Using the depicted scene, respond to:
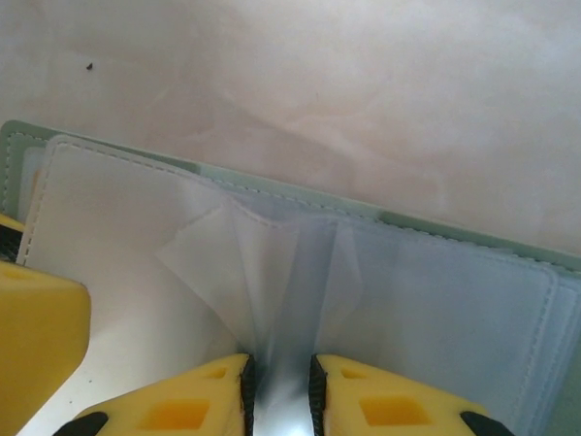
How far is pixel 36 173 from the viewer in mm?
100

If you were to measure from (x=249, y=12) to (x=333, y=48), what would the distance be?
0.021 meters

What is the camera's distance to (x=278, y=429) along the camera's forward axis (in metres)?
0.091

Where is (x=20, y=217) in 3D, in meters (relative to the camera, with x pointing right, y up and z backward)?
(-0.076, 0.000, -0.105)

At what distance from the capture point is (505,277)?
0.078 metres

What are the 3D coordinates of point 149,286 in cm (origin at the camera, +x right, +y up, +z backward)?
(-3.5, -1.7, -9.5)

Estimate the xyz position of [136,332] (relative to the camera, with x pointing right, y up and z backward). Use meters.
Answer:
(-0.040, -0.030, -0.097)

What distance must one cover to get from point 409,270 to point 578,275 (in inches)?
1.27

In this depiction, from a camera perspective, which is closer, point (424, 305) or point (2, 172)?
point (424, 305)

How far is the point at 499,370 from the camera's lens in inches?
3.09

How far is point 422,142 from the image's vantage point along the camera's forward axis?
8.2cm

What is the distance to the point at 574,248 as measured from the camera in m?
0.078

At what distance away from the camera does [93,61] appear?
0.095 meters

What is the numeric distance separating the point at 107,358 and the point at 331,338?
0.061 m

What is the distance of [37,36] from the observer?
0.098 m

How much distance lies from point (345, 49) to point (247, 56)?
0.022m

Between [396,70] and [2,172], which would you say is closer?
[396,70]

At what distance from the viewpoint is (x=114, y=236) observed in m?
0.095

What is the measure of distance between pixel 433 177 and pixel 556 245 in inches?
1.12

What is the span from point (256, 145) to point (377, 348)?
0.054 metres
